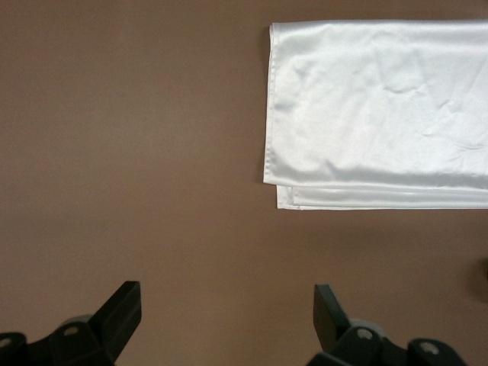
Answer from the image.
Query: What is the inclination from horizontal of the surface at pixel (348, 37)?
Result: 9°
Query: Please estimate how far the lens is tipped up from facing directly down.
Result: 5°
